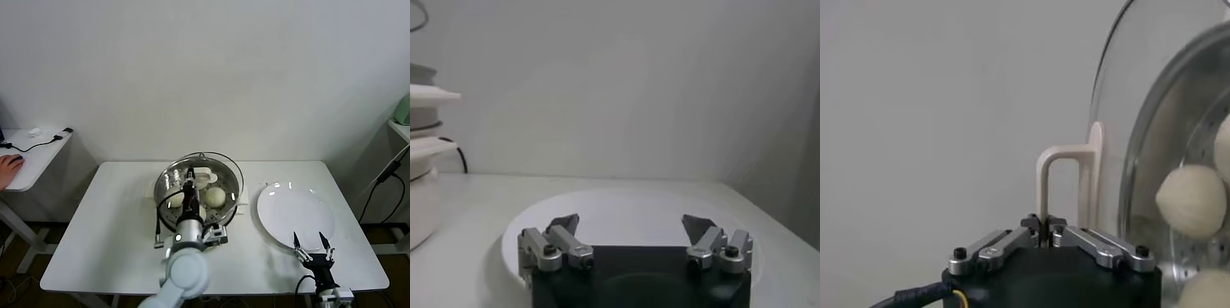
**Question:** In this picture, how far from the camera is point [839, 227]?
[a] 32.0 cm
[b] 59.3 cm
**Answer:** b

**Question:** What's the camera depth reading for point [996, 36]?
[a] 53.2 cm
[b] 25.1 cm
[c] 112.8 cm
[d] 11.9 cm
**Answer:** a

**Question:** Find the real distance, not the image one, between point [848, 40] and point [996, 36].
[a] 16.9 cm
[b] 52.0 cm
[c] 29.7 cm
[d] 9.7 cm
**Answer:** c

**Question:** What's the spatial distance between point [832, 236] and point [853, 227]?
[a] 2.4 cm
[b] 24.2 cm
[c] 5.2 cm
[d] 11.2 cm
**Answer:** c

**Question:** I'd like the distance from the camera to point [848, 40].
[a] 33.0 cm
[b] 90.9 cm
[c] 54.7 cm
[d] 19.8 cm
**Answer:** c

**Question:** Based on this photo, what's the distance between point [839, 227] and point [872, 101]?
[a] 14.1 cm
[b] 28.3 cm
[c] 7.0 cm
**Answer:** b

